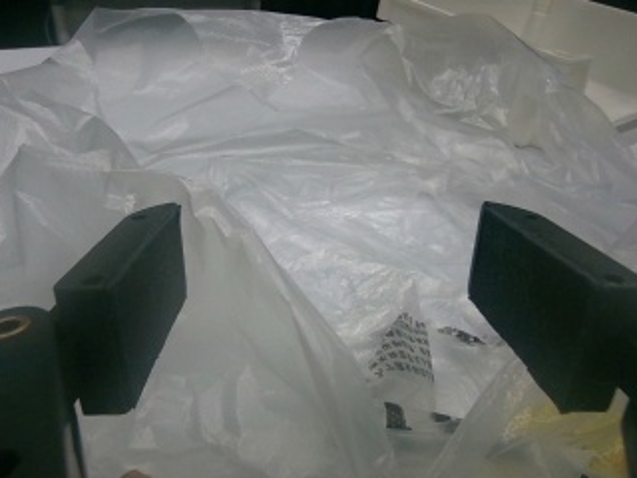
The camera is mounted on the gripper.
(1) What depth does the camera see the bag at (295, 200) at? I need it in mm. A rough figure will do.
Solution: 258
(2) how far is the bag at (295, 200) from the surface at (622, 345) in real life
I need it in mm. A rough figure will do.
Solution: 198
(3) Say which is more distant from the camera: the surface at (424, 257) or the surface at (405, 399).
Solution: surface at (424, 257)
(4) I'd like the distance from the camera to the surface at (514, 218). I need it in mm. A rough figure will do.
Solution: 99
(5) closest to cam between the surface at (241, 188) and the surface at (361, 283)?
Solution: surface at (361, 283)
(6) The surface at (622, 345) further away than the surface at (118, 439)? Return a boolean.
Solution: false
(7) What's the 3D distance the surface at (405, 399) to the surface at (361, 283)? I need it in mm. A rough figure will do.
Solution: 79
